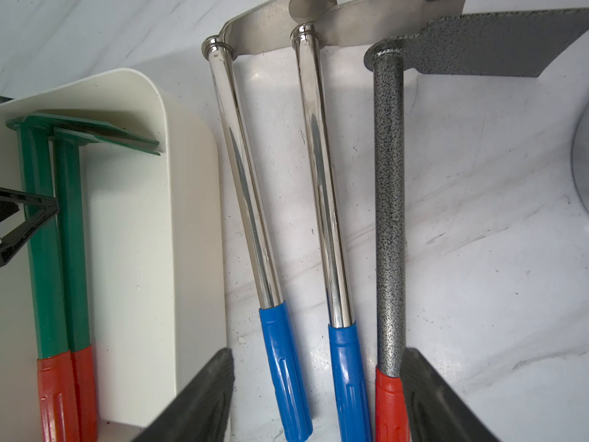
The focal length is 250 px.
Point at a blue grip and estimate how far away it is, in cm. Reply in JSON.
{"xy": [285, 367], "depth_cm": 22.0}
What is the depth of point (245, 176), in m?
0.234
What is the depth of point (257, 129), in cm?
25.4
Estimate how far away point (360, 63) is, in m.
0.229
